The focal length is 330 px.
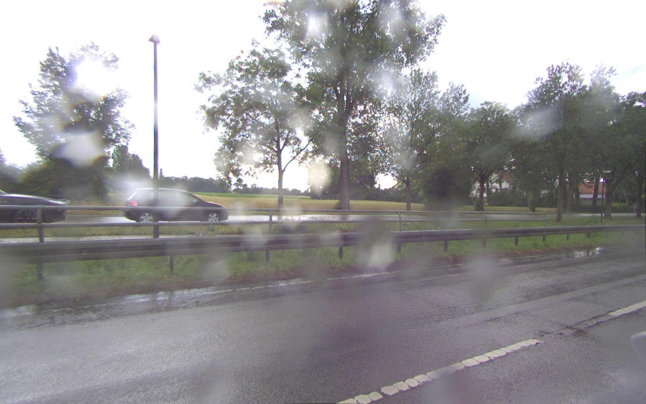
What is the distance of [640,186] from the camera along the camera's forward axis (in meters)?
54.1

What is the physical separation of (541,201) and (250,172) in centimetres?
6865

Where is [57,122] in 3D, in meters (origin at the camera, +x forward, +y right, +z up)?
(2.00, -1.62, 0.47)

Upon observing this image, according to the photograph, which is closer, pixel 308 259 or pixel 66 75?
pixel 66 75

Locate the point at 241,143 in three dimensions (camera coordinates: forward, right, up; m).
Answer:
(22.13, -5.59, 3.88)

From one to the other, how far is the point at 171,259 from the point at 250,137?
17.0 m

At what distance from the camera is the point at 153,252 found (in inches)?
238

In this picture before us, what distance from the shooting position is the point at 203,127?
23509 mm

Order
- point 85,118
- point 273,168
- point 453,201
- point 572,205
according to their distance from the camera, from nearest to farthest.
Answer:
point 85,118 → point 273,168 → point 453,201 → point 572,205

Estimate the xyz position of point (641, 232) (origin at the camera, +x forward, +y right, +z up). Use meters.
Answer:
(17.91, 17.08, -1.47)

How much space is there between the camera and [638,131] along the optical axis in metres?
32.9

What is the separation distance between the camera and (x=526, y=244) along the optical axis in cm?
1170

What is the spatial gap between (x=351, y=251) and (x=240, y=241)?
303 cm

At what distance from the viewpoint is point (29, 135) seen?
6.29 feet

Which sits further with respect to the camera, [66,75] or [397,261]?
[397,261]

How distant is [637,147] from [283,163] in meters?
38.2

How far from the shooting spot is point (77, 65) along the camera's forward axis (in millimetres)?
1986

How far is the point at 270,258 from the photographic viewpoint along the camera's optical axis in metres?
7.41

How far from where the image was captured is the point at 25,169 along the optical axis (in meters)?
1.94

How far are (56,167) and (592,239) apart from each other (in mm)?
18041

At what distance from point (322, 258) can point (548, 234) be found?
13.3 m

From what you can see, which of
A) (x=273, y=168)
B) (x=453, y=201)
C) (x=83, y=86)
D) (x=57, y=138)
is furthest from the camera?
(x=453, y=201)

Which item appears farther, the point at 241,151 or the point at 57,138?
the point at 241,151
